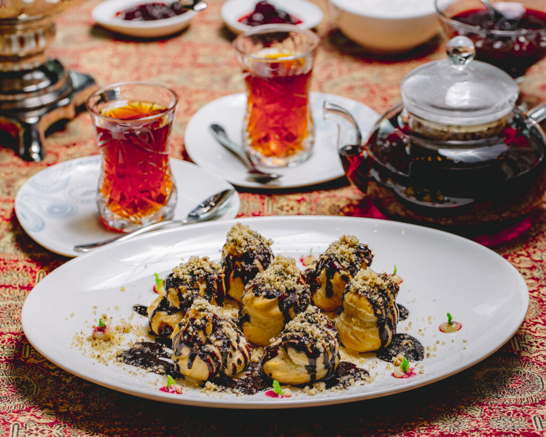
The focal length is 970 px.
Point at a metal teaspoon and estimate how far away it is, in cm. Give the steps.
Position in the image: (191, 217)
Edge pixels: (77, 251), (234, 191)
Size in pixels = √((234 - 77)² + (251 - 191)²) = 168 px
Actual size ≈ 11.6 cm
Depth = focal length × actual size / size in pixels = 970 × 11.6 / 168 = 67.0 cm
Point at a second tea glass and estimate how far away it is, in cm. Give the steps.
Position in the image: (134, 154)
Edge pixels: (133, 82), (136, 228)
Size in pixels = √((136 - 133)² + (228 - 82)²) = 146 px
Actual size ≈ 10.0 cm
Depth = focal length × actual size / size in pixels = 970 × 10.0 / 146 = 66.4 cm
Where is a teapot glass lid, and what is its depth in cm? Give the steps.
Position in the image: (459, 88)
Edge pixels: (401, 87), (518, 92)
Size in pixels = √((518 - 401)² + (92 - 87)²) = 117 px
Actual size ≈ 7.6 cm
Depth = focal length × actual size / size in pixels = 970 × 7.6 / 117 = 63.0 cm
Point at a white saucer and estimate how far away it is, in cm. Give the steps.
Position in the image: (75, 203)
Edge pixels: (15, 212), (230, 186)
Size in pixels = √((230 - 15)² + (212 - 186)²) = 217 px
Actual size ≈ 15.4 cm
Depth = focal length × actual size / size in pixels = 970 × 15.4 / 217 = 68.8 cm
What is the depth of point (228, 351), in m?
0.529
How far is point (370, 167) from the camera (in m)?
0.663
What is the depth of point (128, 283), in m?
0.599
